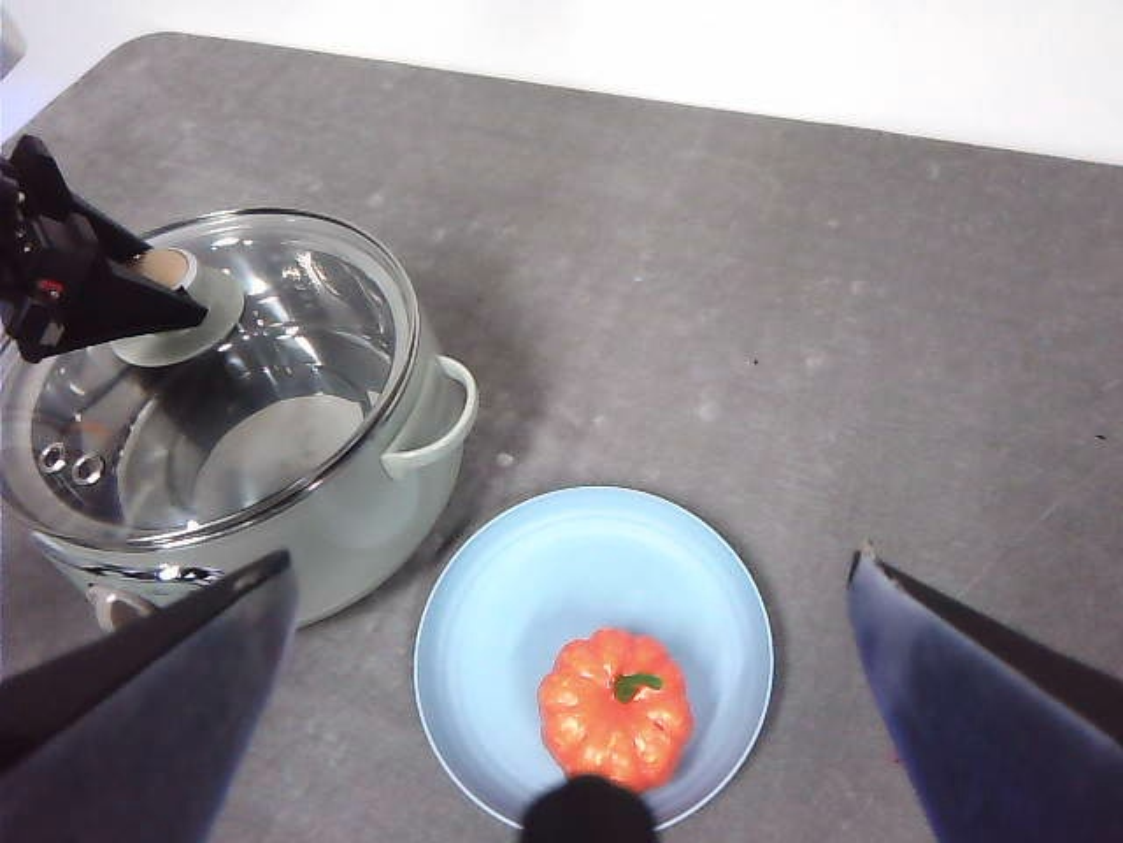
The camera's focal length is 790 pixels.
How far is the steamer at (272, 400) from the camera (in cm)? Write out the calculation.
Physical span ≈ 22.5 cm
Edges: (62, 568), (412, 290)
Apparent span = √((412 - 62)² + (568 - 290)²) = 447 px
Distance from the camera = focal length × physical span / apparent span = 790 × 22.5 / 447 = 39.8 cm
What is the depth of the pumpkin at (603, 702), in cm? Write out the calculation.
Physical span ≈ 7.7 cm
Edges: (541, 686), (692, 726)
Apparent span = √((692 - 541)² + (726 - 686)²) = 156 px
Distance from the camera = focal length × physical span / apparent span = 790 × 7.7 / 156 = 39.0 cm
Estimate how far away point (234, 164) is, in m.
0.745
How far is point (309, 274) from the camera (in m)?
0.487
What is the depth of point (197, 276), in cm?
39.1
